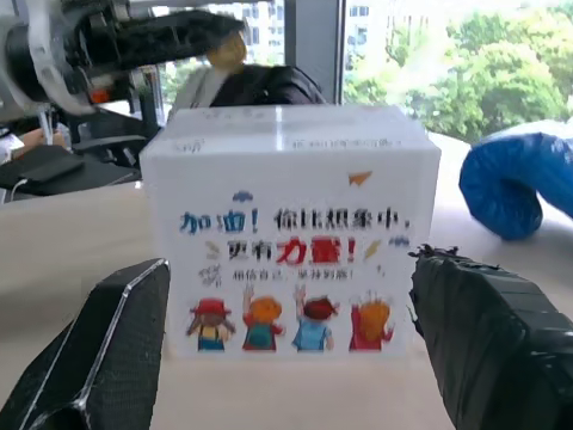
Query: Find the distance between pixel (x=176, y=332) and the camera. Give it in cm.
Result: roughly 29.5 cm
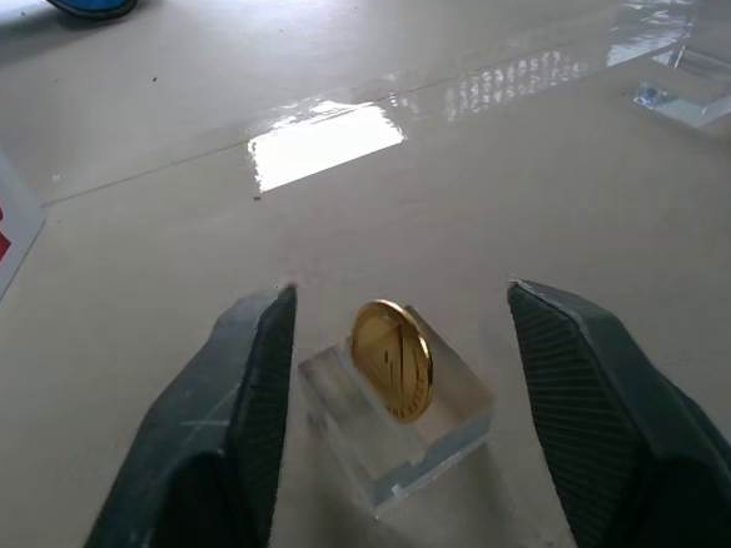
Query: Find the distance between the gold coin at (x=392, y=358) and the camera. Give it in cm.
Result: roughly 10.1 cm
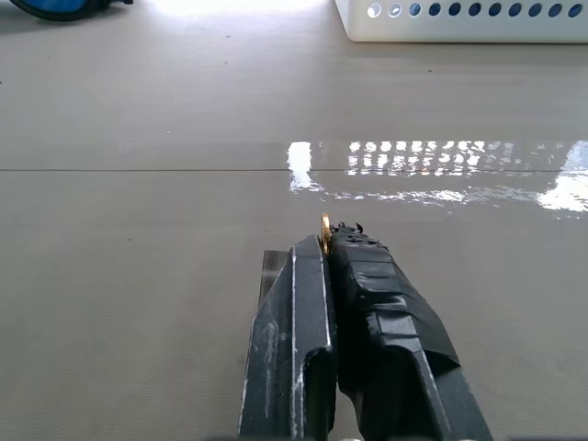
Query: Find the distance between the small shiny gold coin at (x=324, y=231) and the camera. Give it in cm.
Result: roughly 10.0 cm
